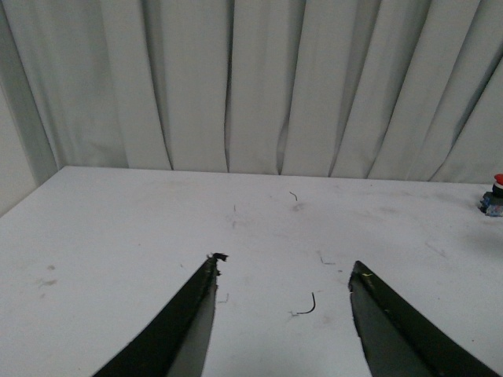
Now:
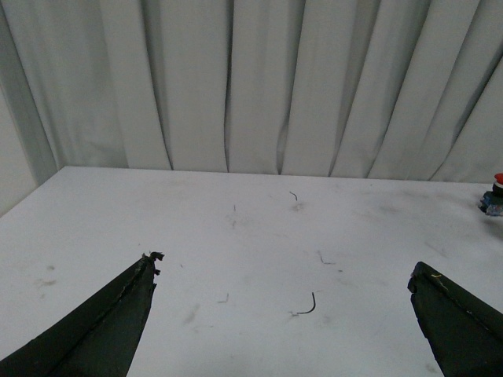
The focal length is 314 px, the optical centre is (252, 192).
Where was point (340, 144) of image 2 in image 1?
[340, 145]
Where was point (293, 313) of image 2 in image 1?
[293, 313]
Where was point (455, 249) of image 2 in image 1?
[455, 250]
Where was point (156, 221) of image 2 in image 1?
[156, 221]
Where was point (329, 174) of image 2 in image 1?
[329, 175]
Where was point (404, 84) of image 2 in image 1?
[404, 85]
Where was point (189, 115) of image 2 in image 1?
[189, 115]
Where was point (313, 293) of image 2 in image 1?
[312, 293]
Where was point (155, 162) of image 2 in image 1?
[155, 162]
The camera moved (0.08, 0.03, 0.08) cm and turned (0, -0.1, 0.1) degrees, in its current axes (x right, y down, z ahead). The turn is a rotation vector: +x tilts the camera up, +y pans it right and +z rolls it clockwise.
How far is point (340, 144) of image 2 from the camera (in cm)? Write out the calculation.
Match in image 1: (340, 145)
Lens distortion: small
With the camera's turn undone = (340, 145) rotated by (0, 0.1, -0.1) degrees = (341, 145)
Shift in x = 341 - 340 = 1 px, too small to triangulate
Depth ≈ 63.6 cm
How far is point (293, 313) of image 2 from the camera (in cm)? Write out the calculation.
Match in image 1: (293, 313)
Lens distortion: small
With the camera's turn undone = (293, 313) rotated by (0, 0.1, -0.1) degrees = (294, 313)
Shift in x = 294 - 293 = 1 px, too small to triangulate
Depth ≈ 38.0 cm
